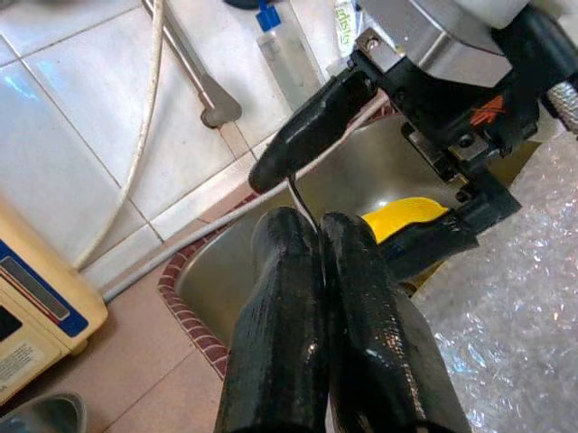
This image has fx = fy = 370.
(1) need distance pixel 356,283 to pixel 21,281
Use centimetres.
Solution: 33.2 cm.
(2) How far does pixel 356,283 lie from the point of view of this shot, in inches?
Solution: 2.6 in.
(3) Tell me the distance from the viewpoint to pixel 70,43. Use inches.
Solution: 17.4 in.
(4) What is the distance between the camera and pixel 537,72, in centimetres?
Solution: 8.1 cm.
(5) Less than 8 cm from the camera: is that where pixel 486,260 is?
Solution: No.
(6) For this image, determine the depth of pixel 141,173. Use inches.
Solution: 19.5 in.
